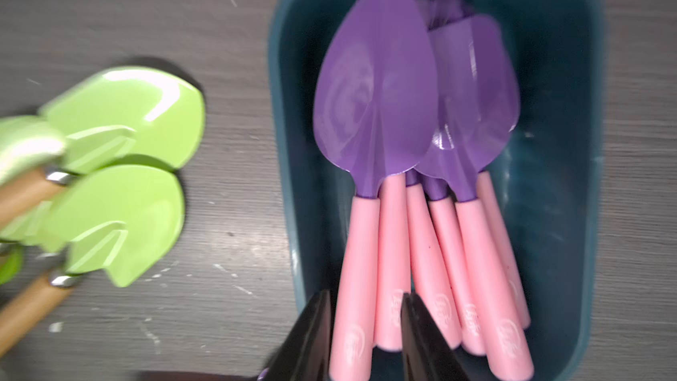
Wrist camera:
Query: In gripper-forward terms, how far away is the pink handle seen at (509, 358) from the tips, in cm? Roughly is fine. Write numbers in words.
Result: Three centimetres.
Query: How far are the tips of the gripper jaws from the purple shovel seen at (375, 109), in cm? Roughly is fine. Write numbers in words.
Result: Nine centimetres.
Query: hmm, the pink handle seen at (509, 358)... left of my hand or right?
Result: Right.
